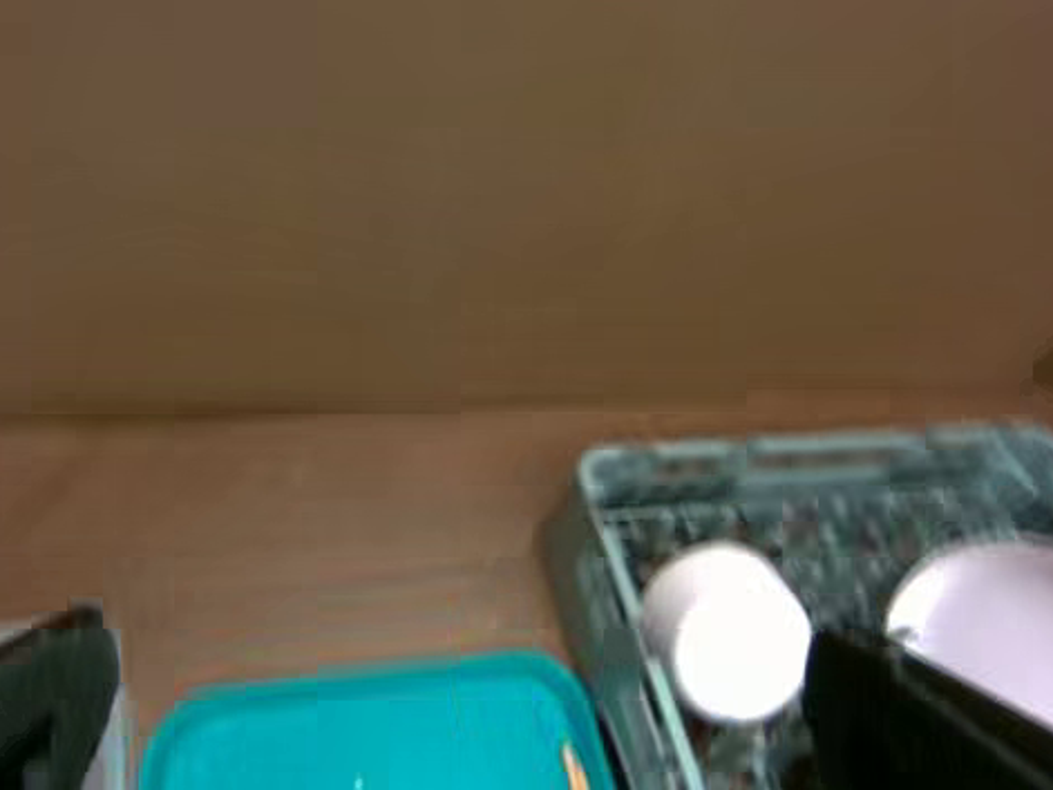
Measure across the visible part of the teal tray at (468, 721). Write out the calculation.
Physical size ≈ 29.0 cm
Opposite edges: (166, 720), (593, 720)
Size in pixels = 593 - 166 = 427 px
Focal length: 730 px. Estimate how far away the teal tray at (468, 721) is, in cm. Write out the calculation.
Depth = focal length × physical size / size in pixels = 730 × 29.0 / 427 = 49.6 cm
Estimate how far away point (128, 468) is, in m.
0.596
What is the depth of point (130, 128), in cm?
43.2
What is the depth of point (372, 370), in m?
0.637
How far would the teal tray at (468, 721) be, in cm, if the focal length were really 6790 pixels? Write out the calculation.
Depth = focal length × physical size / size in pixels = 6790 × 29.0 / 427 = 461.1 cm
